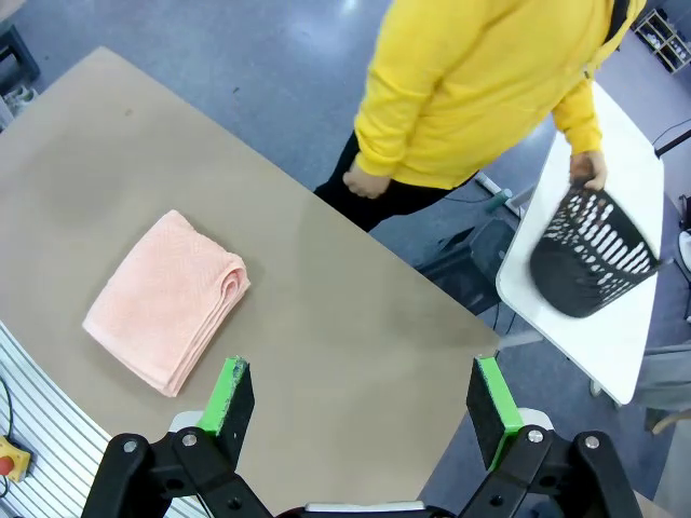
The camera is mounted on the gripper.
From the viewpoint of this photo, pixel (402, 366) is 71.8 cm away.
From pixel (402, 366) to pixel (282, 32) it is 208.0 cm.
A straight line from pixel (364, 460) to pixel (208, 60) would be 202.0 cm long.
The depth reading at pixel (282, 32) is 200.1 cm.
